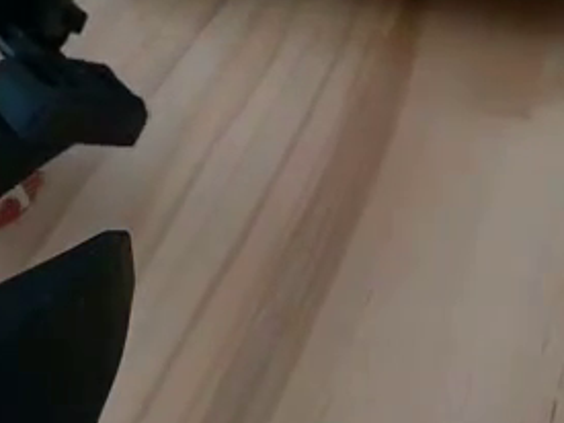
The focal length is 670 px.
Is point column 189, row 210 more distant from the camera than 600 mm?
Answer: no
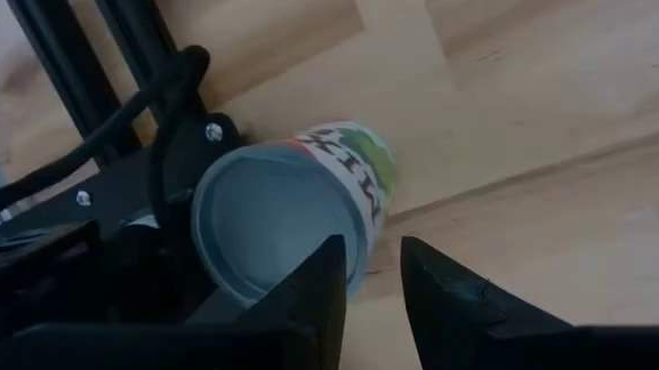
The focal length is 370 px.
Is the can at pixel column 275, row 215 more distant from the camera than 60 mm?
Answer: yes
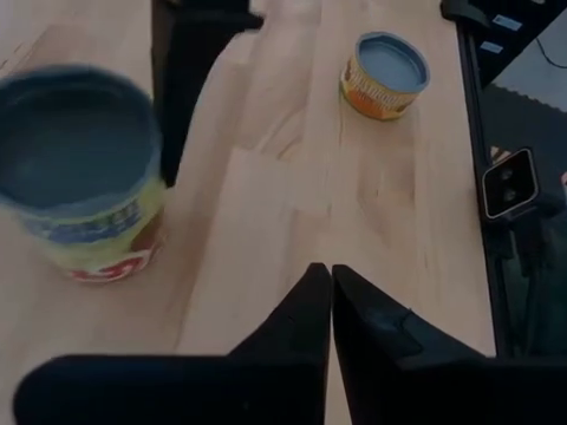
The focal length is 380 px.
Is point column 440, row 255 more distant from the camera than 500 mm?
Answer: no
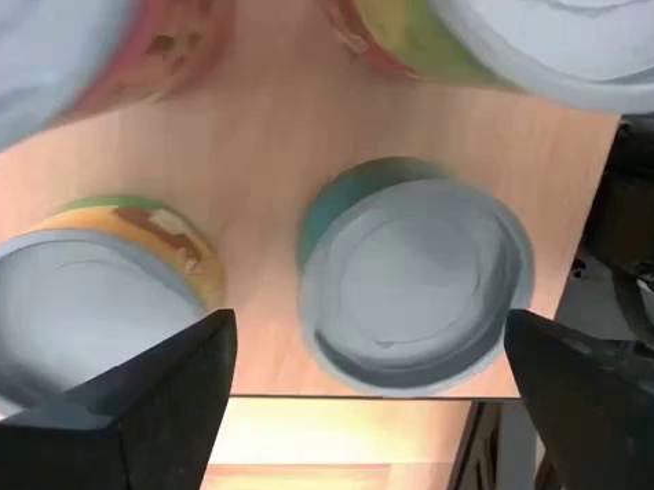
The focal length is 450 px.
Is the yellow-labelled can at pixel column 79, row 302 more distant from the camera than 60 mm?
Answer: yes
